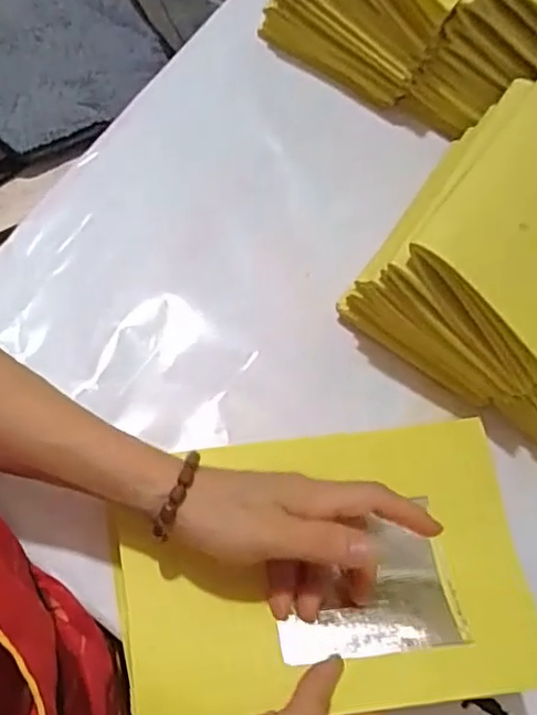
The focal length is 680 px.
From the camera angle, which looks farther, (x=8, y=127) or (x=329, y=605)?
(x=8, y=127)

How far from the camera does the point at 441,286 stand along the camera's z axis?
416mm

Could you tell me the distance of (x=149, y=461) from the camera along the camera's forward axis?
1.096ft

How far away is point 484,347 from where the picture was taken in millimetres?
431

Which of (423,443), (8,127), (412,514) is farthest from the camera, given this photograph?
(8,127)

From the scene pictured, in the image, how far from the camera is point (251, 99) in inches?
22.17

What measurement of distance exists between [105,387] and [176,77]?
0.26m

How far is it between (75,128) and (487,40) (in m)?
0.42

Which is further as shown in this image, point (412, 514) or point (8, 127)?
point (8, 127)

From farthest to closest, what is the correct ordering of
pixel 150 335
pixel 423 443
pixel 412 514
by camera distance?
pixel 150 335
pixel 423 443
pixel 412 514

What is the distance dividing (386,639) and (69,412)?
0.698ft

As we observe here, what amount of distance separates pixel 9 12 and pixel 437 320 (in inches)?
24.25

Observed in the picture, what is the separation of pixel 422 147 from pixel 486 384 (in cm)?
20.5

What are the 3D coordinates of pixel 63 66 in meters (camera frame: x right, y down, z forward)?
(-0.227, -0.313, 0.762)

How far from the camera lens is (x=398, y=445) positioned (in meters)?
0.43

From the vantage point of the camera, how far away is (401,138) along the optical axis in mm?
562

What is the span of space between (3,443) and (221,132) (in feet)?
1.08

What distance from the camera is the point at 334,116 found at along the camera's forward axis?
565mm

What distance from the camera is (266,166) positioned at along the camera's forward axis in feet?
1.83

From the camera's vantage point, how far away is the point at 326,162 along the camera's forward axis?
0.56m

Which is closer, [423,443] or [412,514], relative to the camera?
[412,514]

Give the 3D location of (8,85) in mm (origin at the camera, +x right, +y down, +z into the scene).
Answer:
(-283, -290, 742)

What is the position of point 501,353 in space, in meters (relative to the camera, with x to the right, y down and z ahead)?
(0.132, 0.001, 0.427)
